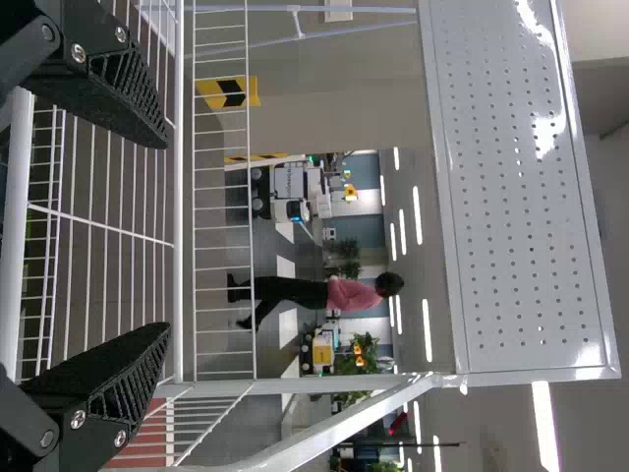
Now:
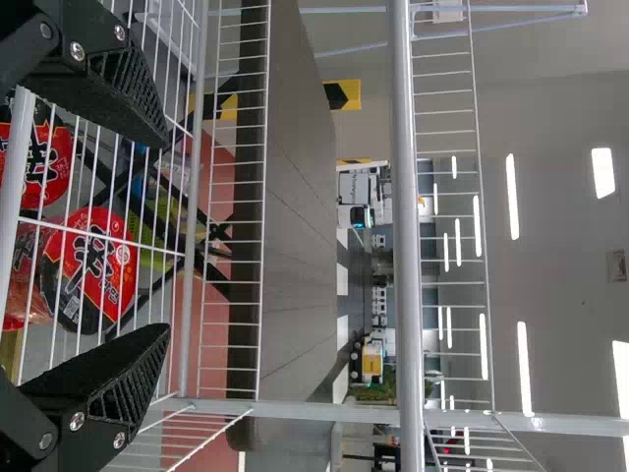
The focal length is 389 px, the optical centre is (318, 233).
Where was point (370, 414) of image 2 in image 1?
[325, 384]
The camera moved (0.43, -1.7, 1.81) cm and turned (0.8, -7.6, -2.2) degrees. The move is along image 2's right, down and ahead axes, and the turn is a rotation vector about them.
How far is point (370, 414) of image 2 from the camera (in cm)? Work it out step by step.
Match in image 1: (325, 384)
Lens distortion: small
Corrected for the turn = (325, 384) rotated by (-0.8, 7.6, 2.2) degrees = (371, 393)
Disparity in y = 393 − 414 = -21 px
Pixels from centre = 393 − 233 = 160 px
Depth = (focal length × move down − pixels from centre × move ahead) ÷ disparity = (389 × (-1.7) − 160 × 1.81) ÷ (-21) = (-661.3 − 289.6) ÷ (-21) = -950.9 ÷ (-21) = 45.3 cm
